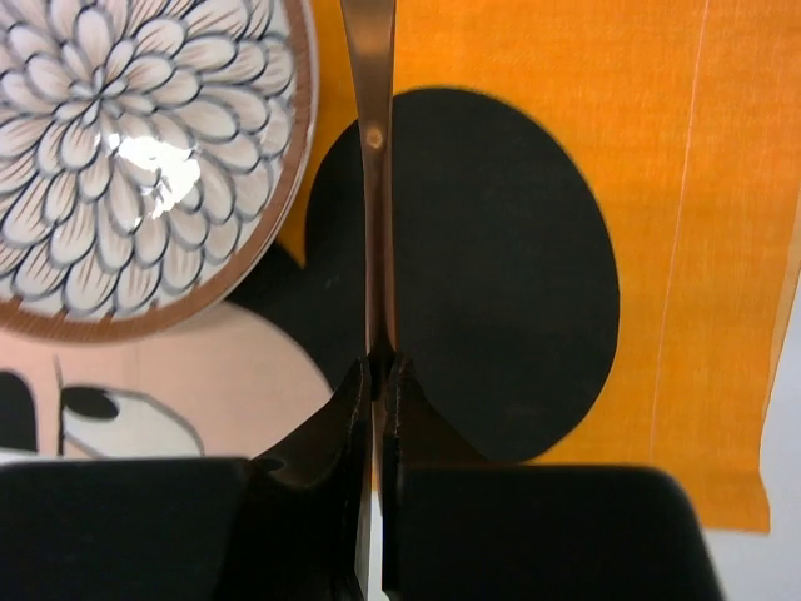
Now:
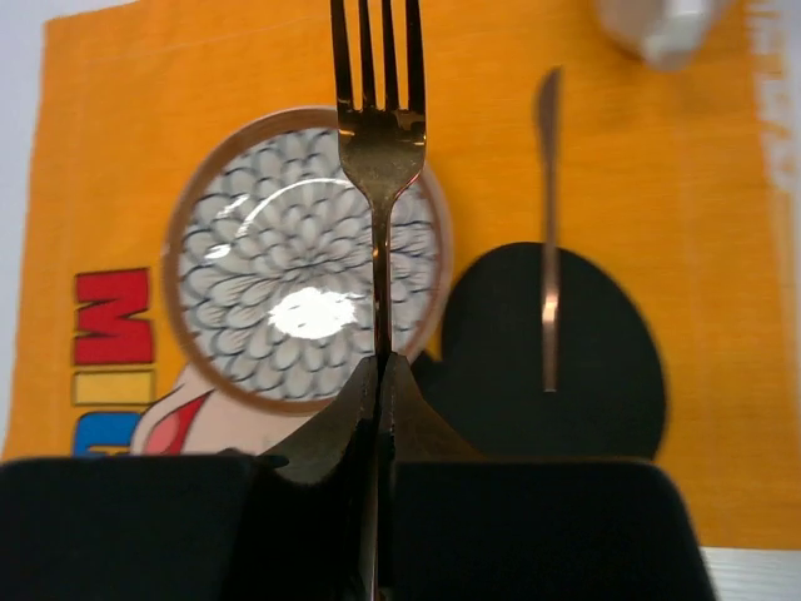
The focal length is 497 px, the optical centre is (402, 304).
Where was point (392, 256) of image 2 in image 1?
[234, 93]
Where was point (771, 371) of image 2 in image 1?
[750, 308]
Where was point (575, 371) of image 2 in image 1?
[496, 291]
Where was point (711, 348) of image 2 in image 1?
[682, 272]
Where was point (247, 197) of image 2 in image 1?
out of view
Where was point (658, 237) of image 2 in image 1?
[644, 99]
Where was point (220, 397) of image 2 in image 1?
out of view
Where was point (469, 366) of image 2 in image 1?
[349, 274]
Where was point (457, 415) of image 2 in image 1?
[328, 341]
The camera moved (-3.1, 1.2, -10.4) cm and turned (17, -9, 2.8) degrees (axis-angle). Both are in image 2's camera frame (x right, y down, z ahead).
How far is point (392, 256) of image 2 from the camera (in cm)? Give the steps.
Same point in image 1: (234, 93)
Lens distortion: small
Without the rotation = (234, 93) rotated by (-17, 9, -2.8) degrees = (321, 262)
Parallax in x = 321 − 392 = -71 px
Pixels from centre = 321 − 402 = -81 px
Depth = (focal length × move right − pixels from centre × move ahead) ÷ parallax = (497 × (-3.1) − (-81) × (-10.4)) ÷ (-71) = (-1540.7 − 842.4) ÷ (-71) = -2383.1 ÷ (-71) = 33.6 cm
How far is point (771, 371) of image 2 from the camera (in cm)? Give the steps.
Same point in image 1: (750, 308)
Lens distortion: small
Without the rotation = (750, 308) rotated by (-17, 9, -2.8) degrees = (907, 449)
Parallax in x = 907 − 771 = 136 px
Pixels from centre = 907 − 402 = 505 px
Depth = (focal length × move right − pixels from centre × move ahead) ÷ parallax = (497 × (-3.1) − 505 × (-10.4)) ÷ 136 = (-1540.7 − (-5252)) ÷ 136 = 3711.3 ÷ 136 = 27.3 cm
